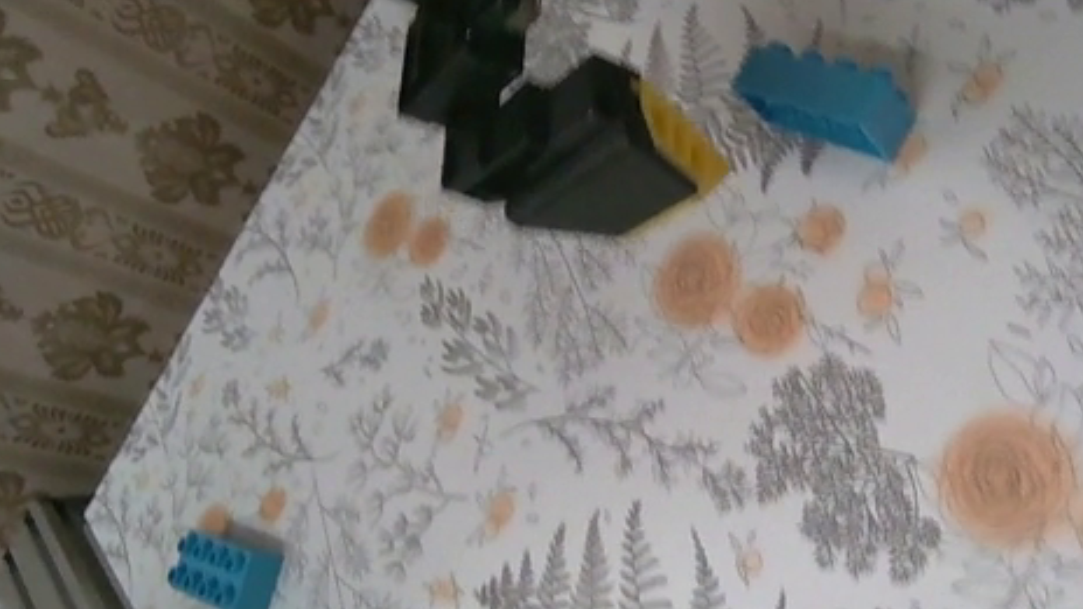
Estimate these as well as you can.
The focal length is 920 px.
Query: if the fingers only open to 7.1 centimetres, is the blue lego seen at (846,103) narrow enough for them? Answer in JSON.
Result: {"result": true}
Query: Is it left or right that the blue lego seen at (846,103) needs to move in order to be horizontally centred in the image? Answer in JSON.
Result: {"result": "left"}
